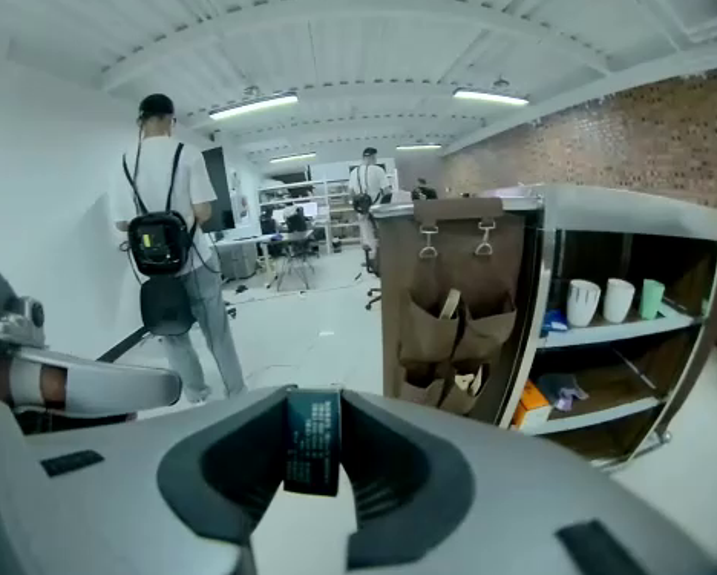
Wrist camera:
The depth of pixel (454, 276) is 43.3 centimetres.
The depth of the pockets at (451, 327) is 41.3 centimetres.
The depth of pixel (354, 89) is 272.1 centimetres.
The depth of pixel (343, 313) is 232.0 centimetres.
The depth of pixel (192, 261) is 89.9 centimetres.
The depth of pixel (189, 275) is 90.3 centimetres.
